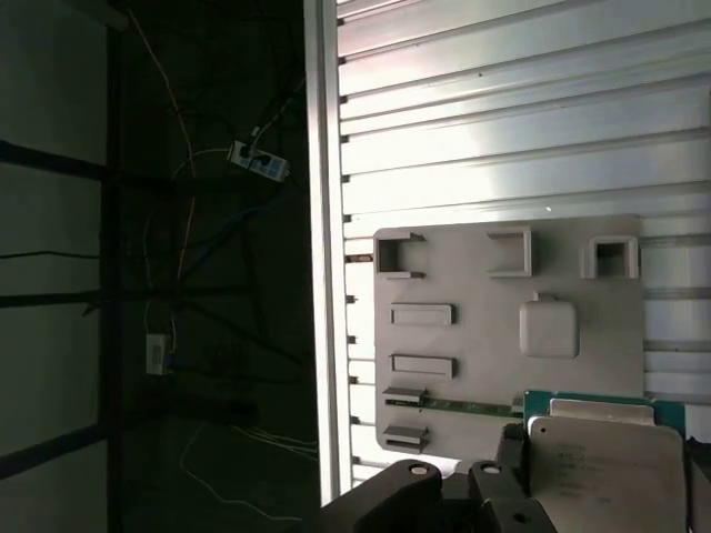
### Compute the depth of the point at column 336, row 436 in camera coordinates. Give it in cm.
The camera is 34.4 cm from the point at column 336, row 436.

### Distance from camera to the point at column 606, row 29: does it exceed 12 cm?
Yes.

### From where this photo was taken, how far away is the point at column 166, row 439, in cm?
Roughly 145.5 cm.

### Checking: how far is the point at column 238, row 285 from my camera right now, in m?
Roughly 1.339 m.

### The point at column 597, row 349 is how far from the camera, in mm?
I'd say 279 mm.

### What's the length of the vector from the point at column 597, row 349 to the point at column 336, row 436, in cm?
About 19.8 cm.

